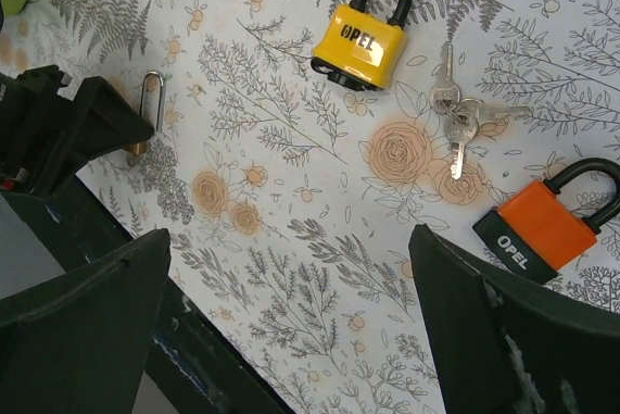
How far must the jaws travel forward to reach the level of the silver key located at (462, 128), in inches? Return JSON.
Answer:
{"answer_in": 4}
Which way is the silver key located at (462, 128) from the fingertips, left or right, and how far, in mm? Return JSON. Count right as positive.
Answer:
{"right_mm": 98}
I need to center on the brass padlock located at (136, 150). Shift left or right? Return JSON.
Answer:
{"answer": "left"}
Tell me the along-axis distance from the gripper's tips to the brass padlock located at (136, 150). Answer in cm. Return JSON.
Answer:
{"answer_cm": 20}
